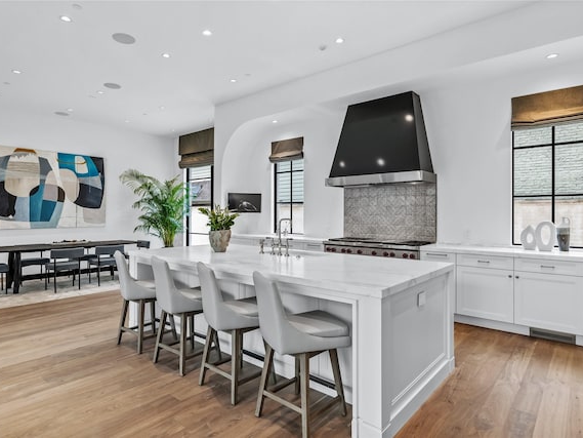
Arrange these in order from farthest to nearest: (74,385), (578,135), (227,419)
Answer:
(578,135) → (74,385) → (227,419)

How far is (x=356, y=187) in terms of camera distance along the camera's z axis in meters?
5.91

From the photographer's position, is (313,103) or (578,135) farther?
(313,103)

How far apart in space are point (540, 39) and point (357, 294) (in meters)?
3.37

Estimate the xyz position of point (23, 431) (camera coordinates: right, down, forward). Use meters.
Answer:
(-1.61, 1.27, 2.20)

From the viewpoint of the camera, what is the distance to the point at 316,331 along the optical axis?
7.36 feet

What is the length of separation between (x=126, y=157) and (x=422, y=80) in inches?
278

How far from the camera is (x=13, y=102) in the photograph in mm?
6691

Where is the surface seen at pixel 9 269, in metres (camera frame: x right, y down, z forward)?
(-4.57, 0.81, 5.94)

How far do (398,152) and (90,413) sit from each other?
4.28m

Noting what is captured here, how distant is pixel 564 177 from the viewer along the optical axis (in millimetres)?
4378

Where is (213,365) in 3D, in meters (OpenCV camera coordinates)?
(-0.61, 1.15, 2.92)

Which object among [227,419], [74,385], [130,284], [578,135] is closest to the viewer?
[227,419]

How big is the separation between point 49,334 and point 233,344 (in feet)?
8.41

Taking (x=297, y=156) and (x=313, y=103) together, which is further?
(x=297, y=156)

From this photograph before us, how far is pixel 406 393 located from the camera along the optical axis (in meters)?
2.38

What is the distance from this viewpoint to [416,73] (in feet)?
14.8

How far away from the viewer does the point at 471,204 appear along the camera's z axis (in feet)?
16.2

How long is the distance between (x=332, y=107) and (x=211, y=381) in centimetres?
434

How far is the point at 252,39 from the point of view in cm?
438

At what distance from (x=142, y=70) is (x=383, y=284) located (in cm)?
481

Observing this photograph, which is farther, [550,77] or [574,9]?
[550,77]

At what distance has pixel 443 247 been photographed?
177 inches
